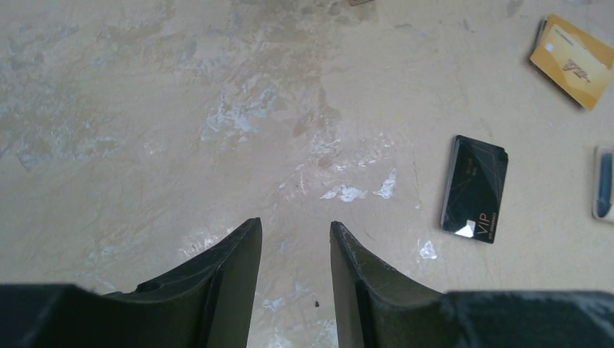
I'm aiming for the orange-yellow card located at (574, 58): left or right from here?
Right

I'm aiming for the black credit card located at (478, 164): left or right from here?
Right

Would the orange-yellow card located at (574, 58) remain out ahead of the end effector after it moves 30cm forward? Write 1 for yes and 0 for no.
0

